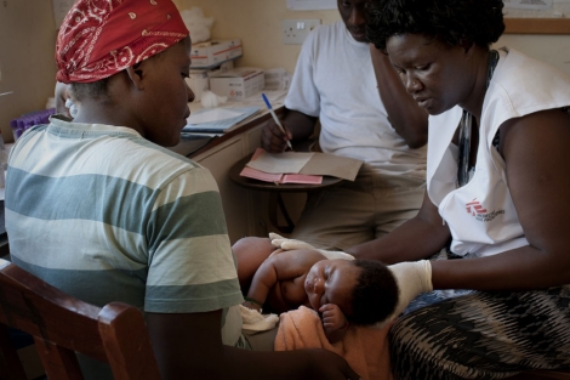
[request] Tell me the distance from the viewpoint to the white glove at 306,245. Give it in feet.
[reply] approx. 6.8 feet
